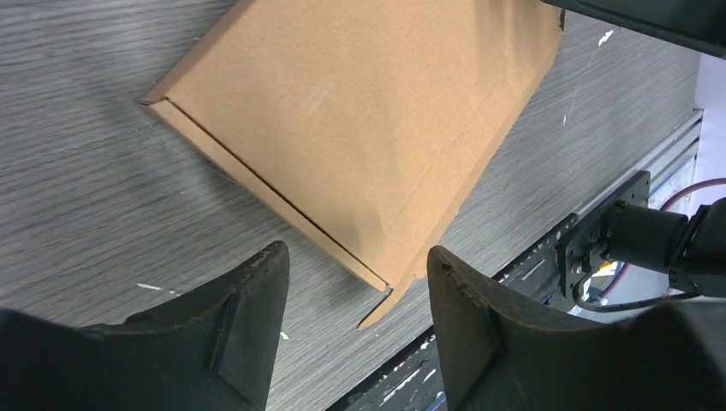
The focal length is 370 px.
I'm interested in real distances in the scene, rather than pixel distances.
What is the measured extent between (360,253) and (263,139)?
0.221ft

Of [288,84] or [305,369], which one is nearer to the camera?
[288,84]

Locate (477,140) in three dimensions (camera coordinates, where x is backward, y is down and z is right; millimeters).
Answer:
(-206, -37, 64)

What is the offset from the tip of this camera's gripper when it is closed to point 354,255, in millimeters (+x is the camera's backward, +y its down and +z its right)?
(-17, 4, -1)

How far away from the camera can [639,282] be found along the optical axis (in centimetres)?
49.6

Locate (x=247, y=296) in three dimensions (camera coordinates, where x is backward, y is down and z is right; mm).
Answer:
(-95, 23, -29)

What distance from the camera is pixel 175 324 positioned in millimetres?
69

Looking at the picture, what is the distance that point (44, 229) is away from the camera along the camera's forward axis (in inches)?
5.02

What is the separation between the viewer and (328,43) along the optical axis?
0.14m

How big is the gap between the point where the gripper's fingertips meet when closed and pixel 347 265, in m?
0.02

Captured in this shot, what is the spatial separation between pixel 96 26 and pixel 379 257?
140mm

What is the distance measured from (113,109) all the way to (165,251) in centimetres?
5.8

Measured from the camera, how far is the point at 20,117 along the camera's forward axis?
11.8 cm

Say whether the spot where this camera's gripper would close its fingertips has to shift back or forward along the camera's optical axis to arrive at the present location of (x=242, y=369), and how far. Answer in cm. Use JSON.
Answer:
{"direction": "back", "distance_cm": 5.9}

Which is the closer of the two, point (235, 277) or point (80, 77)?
point (235, 277)

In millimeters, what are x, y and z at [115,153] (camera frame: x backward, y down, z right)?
(-135, -20, -91)

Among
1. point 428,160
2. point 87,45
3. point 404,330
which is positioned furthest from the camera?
point 404,330

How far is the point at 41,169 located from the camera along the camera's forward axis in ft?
0.41

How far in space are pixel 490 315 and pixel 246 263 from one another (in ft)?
0.25

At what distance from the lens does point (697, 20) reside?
149 mm

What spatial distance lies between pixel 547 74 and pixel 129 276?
309mm

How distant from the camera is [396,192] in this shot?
17.6 centimetres

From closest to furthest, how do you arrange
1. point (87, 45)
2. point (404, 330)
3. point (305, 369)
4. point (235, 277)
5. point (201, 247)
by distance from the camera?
point (235, 277) < point (87, 45) < point (201, 247) < point (305, 369) < point (404, 330)

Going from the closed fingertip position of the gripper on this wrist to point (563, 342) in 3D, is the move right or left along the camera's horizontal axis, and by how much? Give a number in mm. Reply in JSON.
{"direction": "right", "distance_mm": 29}

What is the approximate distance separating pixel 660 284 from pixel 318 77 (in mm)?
626

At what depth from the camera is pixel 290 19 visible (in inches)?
5.14

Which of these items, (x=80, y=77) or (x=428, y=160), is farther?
(x=428, y=160)
